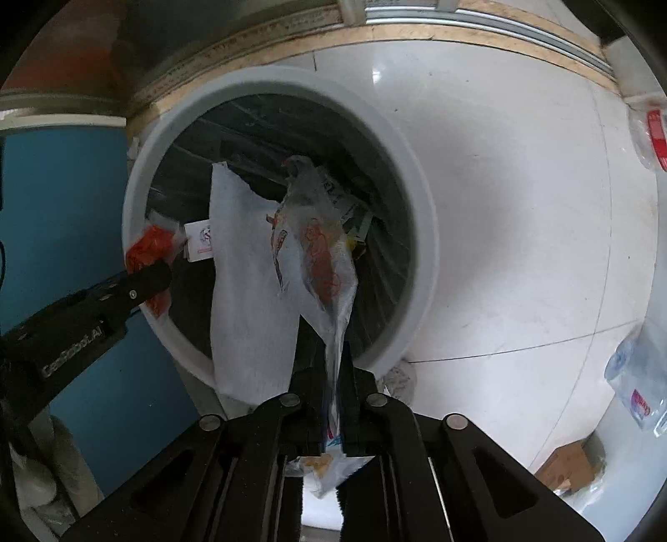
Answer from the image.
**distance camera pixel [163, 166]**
Around 6.1 in

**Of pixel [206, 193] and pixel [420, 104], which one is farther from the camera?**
Pixel [420, 104]

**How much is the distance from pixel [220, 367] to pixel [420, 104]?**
Around 16.3 in

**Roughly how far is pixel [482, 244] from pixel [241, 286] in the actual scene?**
Around 14.0 in

